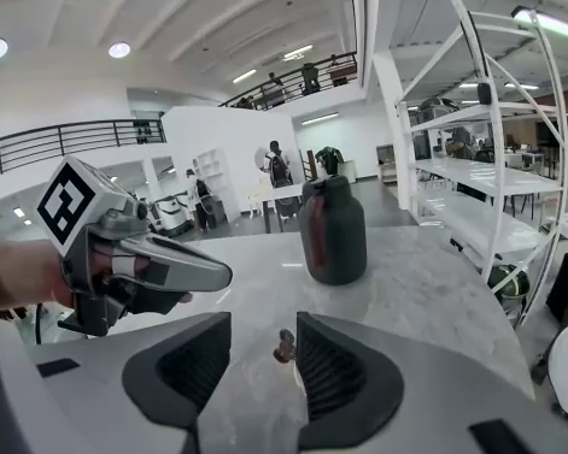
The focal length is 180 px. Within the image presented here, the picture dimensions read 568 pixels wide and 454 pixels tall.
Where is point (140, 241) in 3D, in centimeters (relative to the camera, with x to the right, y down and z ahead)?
(-12.7, 1.3, 13.3)

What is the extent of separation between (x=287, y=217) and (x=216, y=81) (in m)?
7.64

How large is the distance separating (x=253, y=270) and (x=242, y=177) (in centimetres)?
408.1

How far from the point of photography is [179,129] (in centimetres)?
426.7

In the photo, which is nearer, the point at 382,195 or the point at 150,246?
the point at 150,246

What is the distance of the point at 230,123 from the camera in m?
3.81

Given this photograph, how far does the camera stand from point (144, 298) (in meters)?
0.15

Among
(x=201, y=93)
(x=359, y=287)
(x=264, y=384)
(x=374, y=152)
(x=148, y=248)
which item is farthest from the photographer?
(x=201, y=93)

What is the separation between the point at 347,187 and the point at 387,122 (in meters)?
6.23

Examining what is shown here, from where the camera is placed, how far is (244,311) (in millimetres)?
355

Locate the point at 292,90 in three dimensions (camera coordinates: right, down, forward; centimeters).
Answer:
(31.7, -387.7, 448.1)

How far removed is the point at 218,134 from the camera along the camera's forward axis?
398.7cm

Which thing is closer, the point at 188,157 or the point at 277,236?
the point at 277,236

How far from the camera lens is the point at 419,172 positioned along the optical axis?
280.1cm

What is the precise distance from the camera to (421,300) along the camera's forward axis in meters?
0.27

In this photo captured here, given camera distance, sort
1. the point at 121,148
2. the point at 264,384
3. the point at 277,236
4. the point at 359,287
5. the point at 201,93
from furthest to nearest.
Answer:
the point at 201,93 → the point at 121,148 → the point at 277,236 → the point at 359,287 → the point at 264,384

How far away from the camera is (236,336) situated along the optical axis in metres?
0.29

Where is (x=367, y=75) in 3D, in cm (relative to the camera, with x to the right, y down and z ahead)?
(168.8, -292.1, 280.0)

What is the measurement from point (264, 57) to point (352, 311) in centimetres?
884.5

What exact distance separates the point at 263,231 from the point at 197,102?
709.1cm

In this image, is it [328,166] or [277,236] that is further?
[328,166]

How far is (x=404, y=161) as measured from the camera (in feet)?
7.58

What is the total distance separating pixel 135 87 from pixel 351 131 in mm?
6977
